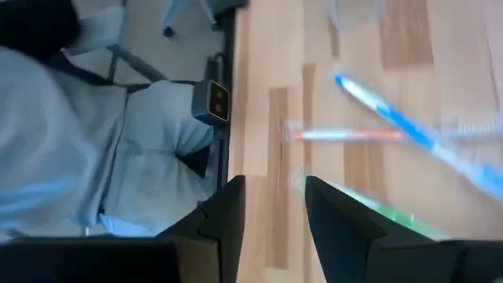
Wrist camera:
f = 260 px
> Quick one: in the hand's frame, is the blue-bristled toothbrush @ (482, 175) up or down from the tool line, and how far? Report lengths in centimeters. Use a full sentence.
The TCP, moving up or down in the end effector's frame to center on the blue-bristled toothbrush @ (482, 175), needs to go 4.4 centimeters down.
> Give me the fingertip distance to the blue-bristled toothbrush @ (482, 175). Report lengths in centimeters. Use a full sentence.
The Euclidean distance from the gripper fingertips to the blue-bristled toothbrush @ (482, 175) is 20.9 centimeters.
